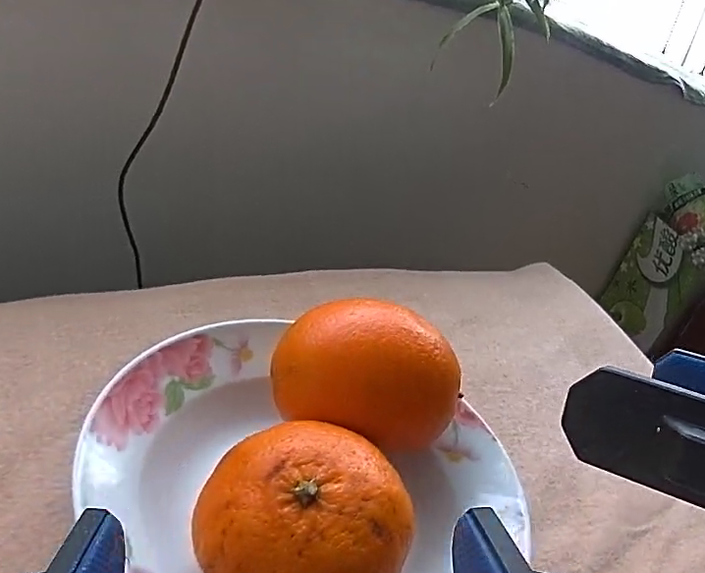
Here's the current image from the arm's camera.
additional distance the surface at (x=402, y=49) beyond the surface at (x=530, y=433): 6 in
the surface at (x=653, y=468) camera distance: 4 in
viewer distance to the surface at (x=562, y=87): 23 in
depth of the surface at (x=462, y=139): 22 in
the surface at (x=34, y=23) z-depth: 13 in
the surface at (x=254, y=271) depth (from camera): 21 in
